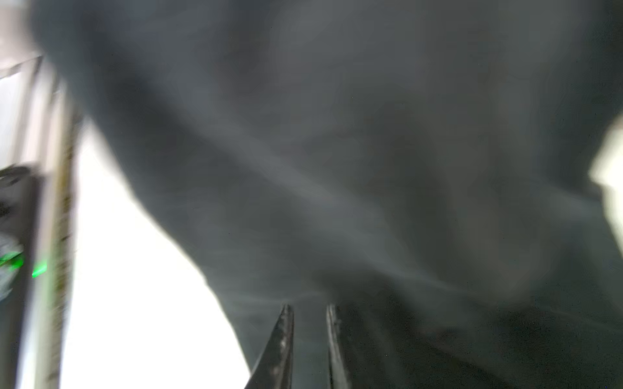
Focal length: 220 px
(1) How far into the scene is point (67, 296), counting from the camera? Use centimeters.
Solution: 18.8 cm
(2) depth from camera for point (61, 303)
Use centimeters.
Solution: 18.6 cm
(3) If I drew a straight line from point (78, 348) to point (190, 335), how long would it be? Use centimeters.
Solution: 9.0 cm
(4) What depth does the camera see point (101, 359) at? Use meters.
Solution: 0.166 m
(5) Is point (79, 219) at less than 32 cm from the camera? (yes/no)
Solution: Yes
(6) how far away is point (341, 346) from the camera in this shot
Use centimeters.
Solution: 7.0 cm
